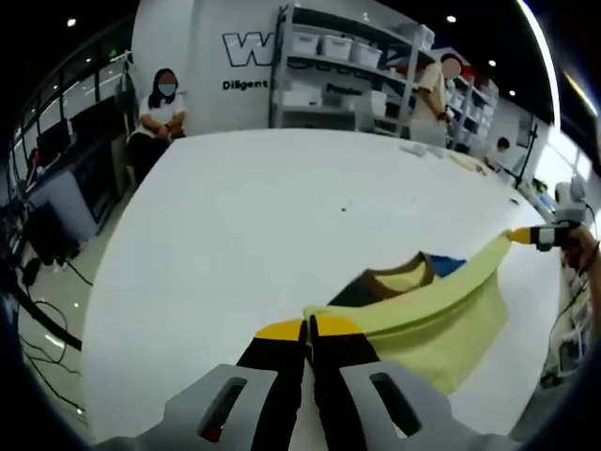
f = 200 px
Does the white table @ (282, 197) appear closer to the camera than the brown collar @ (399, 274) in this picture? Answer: no
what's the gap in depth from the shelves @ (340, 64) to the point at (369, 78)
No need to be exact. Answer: By about 0.6 m.
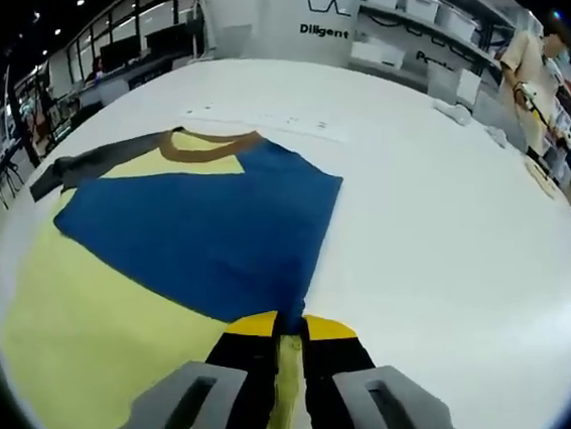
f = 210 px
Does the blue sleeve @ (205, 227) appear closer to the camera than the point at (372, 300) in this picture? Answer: no
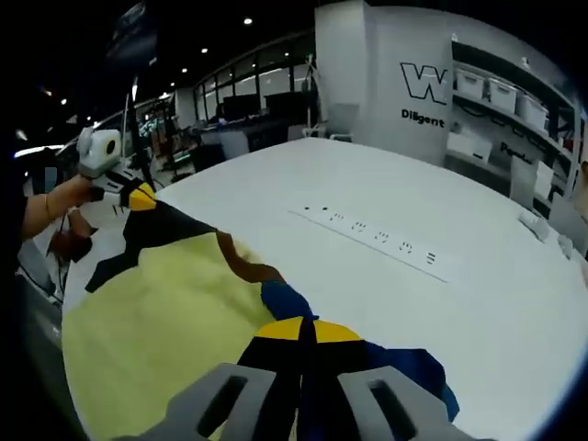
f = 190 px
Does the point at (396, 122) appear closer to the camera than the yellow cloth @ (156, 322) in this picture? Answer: no
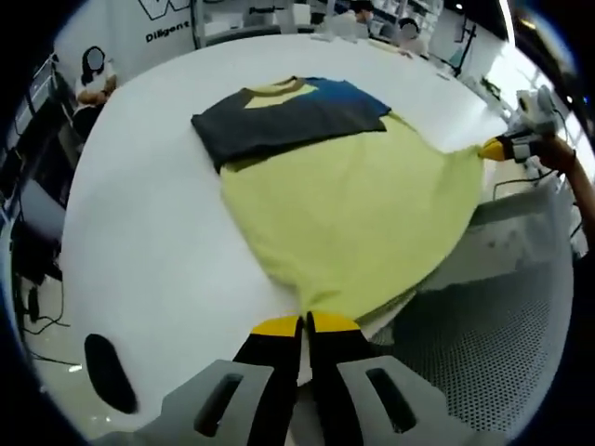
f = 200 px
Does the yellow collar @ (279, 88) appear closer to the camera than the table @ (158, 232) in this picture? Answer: no
